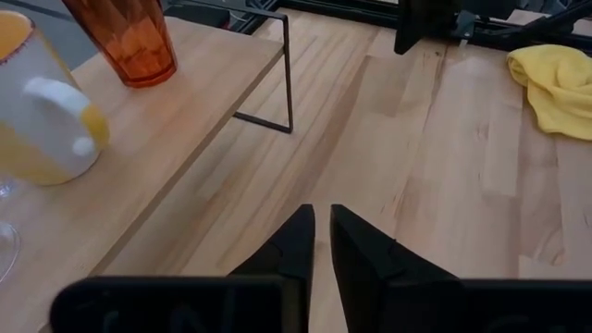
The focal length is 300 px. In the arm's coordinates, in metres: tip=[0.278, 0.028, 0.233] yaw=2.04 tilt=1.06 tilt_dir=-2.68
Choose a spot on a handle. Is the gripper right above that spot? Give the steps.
Handle: pixel (48, 89)
Spot straight below the gripper: below the image
Error right in the image ≈ -0.155 m
Error up in the image ≈ 0.091 m
Image right, in the arm's axes = (cos(yaw), sin(yaw)) = (cos(2.04), sin(2.04)) = (-0.452, 0.892)
Image up, in the arm's axes = (-sin(yaw), cos(yaw)) = (-0.892, -0.452)
Move = error right × image right + error up × image up = -0.155 × (-0.452, 0.892) + 0.091 × (-0.892, -0.452) = (-0.011, -0.179) m
New position = tip + move = (0.278, 0.028) + (-0.011, -0.179) = (0.267, -0.151) m
Length of the move = √((-0.011)² + (-0.179)²) = 0.179 m
Lined up (within 0.02 m)? 0.179 ≥ 0.02, so no
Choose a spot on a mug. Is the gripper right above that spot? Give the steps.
Mug: pixel (54, 129)
Spot straight below the gripper: below the image
Error right in the image ≈ -0.169 m
Error up in the image ≈ 0.089 m
Image right, in the arm's axes = (cos(yaw), sin(yaw)) = (cos(2.04), sin(2.04)) = (-0.452, 0.892)
Image up, in the arm's axes = (-sin(yaw), cos(yaw)) = (-0.892, -0.452)
Move = error right × image right + error up × image up = -0.169 × (-0.452, 0.892) + 0.089 × (-0.892, -0.452) = (-0.003, -0.191) m
New position = tip + move = (0.278, 0.028) + (-0.003, -0.191) = (0.275, -0.163) m
Length of the move = √((-0.003)² + (-0.191)²) = 0.191 m
Lined up (within 0.02 m)? 0.191 ≥ 0.02, so no
